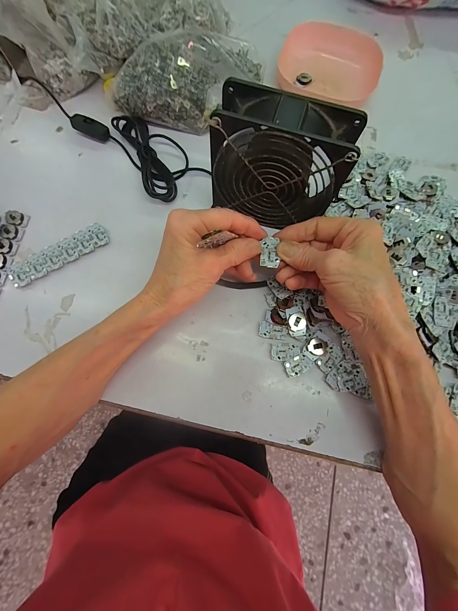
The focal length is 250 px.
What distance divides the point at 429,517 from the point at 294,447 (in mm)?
107

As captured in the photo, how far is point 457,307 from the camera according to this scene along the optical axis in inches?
9.99

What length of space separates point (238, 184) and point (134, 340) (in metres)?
0.178

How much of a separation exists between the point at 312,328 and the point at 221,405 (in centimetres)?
12.0

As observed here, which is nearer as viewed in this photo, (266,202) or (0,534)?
(266,202)

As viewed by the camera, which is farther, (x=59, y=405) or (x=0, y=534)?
(x=0, y=534)

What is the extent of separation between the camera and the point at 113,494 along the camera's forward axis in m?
0.331

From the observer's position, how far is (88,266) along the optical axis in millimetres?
272

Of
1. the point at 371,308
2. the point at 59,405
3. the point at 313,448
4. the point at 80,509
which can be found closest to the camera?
the point at 371,308

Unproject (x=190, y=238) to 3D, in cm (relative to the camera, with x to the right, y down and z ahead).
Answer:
(-3.1, -5.4, 19.8)

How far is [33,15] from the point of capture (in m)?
0.275

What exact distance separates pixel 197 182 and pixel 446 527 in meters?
0.403

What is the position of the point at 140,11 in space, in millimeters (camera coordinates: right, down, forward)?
(-105, -348, 293)

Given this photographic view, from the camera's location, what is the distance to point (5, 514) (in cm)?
89.3

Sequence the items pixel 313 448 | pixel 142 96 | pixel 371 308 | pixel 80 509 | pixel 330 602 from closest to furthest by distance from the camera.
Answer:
pixel 371 308 < pixel 313 448 < pixel 142 96 < pixel 80 509 < pixel 330 602

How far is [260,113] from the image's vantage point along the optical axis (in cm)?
20.2

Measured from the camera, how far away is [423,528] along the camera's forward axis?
0.200 meters

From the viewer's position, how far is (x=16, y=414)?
0.623 feet

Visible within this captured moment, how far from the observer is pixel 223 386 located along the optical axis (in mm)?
246

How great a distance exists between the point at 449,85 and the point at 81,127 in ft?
1.726

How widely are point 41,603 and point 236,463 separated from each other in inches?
9.44

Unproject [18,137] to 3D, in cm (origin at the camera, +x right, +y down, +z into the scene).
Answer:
(-27.4, -21.8, 32.1)

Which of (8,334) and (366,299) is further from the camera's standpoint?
(8,334)
